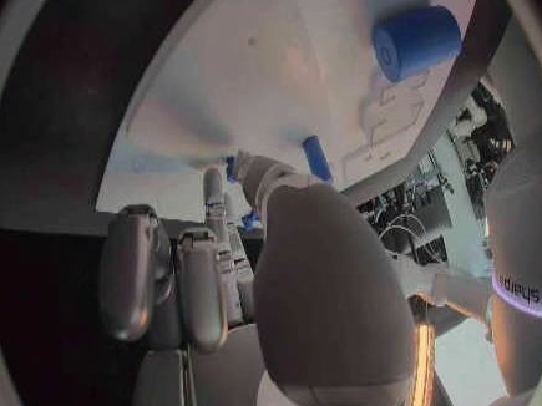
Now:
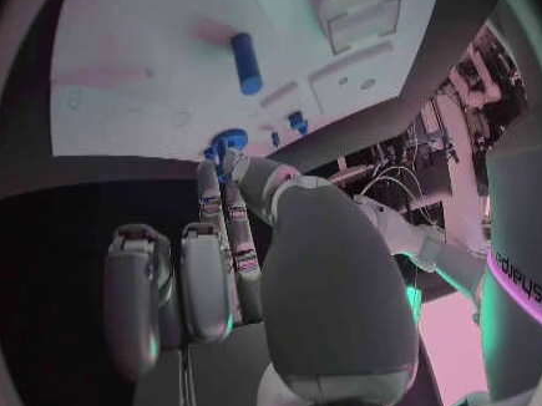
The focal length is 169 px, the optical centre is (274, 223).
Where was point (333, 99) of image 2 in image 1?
[356, 171]
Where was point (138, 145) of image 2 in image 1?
[185, 210]
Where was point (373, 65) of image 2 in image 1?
[391, 143]
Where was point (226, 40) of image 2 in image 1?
[298, 137]
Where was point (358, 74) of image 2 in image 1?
[379, 151]
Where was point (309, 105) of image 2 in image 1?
[337, 177]
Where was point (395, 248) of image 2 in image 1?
[408, 290]
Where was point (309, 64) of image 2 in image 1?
[347, 149]
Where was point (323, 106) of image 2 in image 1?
[347, 177]
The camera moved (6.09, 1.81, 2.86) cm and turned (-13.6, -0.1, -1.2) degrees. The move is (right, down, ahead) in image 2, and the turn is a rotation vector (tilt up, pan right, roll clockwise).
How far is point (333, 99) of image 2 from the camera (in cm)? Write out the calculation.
Match in image 1: (356, 171)
Lens distortion: too large to triangulate
Depth by eye ≈ 22.5 cm
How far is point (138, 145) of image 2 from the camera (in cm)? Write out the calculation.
Match in image 1: (185, 210)
Lens distortion: too large to triangulate
Depth by eye ≈ 17.4 cm
